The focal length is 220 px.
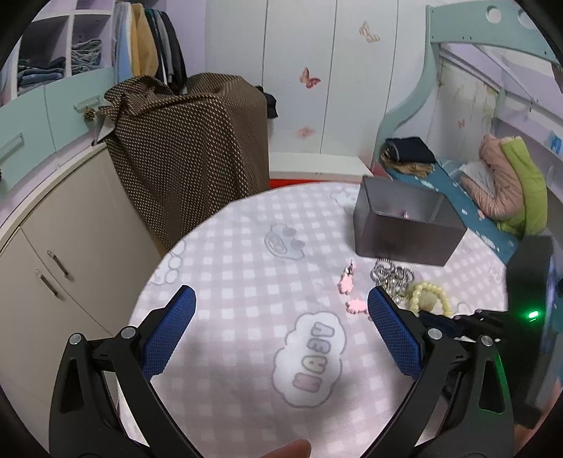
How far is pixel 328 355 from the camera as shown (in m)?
0.163

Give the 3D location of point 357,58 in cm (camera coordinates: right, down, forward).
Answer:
(44.6, -99.6, 93.4)

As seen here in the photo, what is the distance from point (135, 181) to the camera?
2.179ft

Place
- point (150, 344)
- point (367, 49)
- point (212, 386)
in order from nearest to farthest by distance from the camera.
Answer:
point (150, 344) → point (212, 386) → point (367, 49)

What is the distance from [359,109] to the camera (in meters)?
1.149

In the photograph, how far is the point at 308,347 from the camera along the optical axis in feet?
0.557

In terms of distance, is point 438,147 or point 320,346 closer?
point 320,346

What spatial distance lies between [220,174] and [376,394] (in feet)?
2.036

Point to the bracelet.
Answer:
(429, 299)

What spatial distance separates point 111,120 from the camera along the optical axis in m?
0.485

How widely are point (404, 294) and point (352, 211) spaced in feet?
0.517

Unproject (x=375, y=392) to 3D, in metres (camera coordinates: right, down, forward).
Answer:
(0.080, 0.141, 0.131)

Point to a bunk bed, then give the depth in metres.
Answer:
[404, 117], 1.127 metres

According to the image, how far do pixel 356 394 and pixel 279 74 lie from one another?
1.362 metres

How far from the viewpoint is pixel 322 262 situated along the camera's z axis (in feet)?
0.817

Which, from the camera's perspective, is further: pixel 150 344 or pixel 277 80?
pixel 277 80

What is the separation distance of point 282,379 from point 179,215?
718 mm

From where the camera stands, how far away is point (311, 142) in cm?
131.3

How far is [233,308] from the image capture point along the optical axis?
0.199 meters

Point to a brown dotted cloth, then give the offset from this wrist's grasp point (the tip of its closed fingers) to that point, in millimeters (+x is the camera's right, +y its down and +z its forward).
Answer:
(190, 148), offset (-270, -266, 438)
